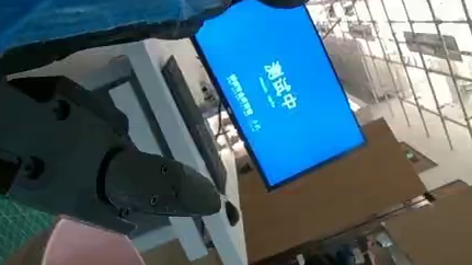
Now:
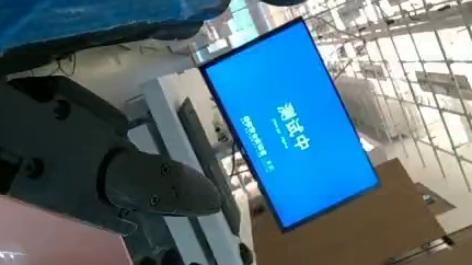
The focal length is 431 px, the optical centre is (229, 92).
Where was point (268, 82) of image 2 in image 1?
[256, 40]
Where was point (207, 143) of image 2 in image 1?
[194, 104]
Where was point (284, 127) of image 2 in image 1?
[271, 86]
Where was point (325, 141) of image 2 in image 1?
[313, 101]
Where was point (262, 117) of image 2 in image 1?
[248, 76]
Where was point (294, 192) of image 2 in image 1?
[280, 151]
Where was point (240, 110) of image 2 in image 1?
[226, 68]
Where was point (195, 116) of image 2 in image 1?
[180, 75]
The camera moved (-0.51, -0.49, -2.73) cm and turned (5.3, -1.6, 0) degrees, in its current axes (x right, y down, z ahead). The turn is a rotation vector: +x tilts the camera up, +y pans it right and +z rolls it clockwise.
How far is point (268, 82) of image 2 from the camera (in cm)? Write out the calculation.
Same point in image 1: (256, 40)
Lens distortion: small
With the camera's turn undone = (256, 40) rotated by (-5.3, 1.6, 0) degrees = (268, 80)
Shift in y = 80 - 82 = -2 px, too small to triangulate
Estimated depth ≈ 124.0 cm
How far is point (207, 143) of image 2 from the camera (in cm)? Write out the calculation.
Same point in image 1: (194, 104)
Lens distortion: small
With the camera's turn undone = (194, 104) rotated by (-5.3, 1.6, 0) degrees = (206, 144)
Shift in x = 206 - 207 = -1 px, too small to triangulate
Estimated depth ≈ 122.6 cm
